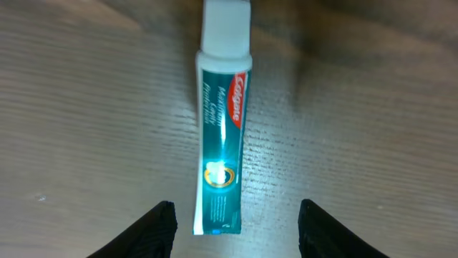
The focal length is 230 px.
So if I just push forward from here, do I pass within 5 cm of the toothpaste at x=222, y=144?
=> yes
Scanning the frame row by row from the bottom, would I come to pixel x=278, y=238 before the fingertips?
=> yes
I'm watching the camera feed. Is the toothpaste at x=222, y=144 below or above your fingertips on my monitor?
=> above
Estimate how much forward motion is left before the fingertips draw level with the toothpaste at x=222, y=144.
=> 2 cm
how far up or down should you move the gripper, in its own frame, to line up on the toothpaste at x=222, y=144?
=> up by 2 cm
